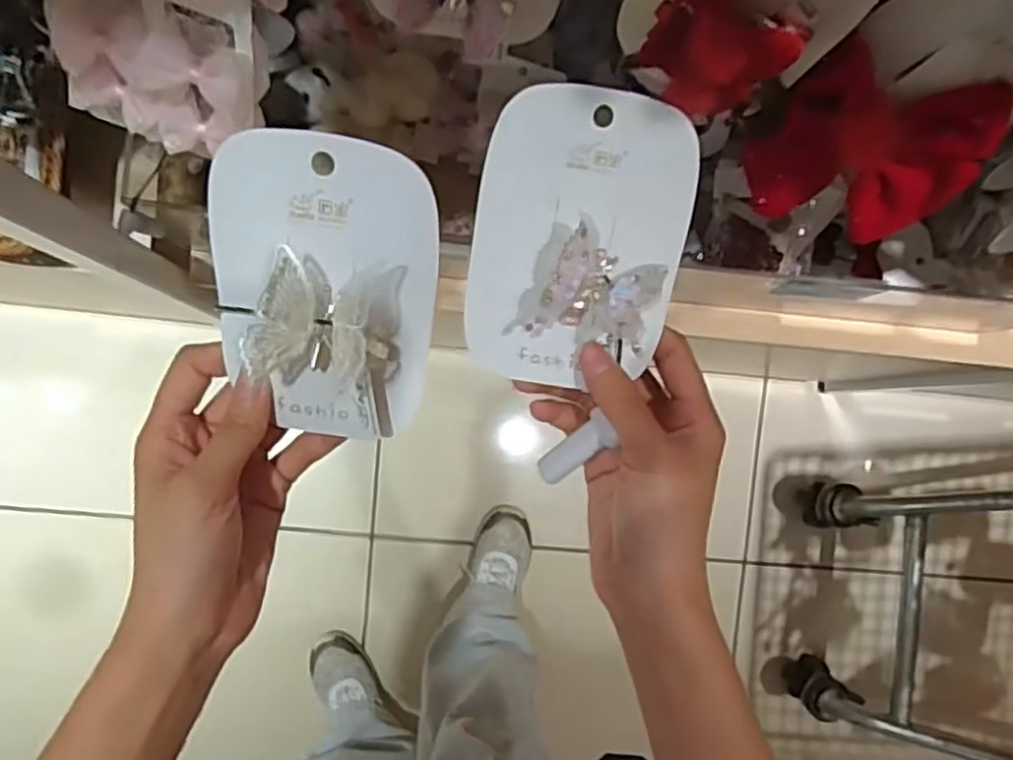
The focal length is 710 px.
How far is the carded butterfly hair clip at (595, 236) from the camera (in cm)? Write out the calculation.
Edge pixels: (574, 83), (574, 389)
Physical size ≈ 12.3 cm
Size in the image = 389 - 83 = 306 px
Depth = focal length · physical size / size in the image = 710 · 12.3 / 306 = 28.5 cm
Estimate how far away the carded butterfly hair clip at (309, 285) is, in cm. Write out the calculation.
Edge pixels: (322, 133), (324, 436)
Physical size ≈ 11.3 cm
Size in the image = √((324 - 322)² + (436 - 133)²) = 303 px
Depth = focal length · physical size / size in the image = 710 · 11.3 / 303 = 26.5 cm
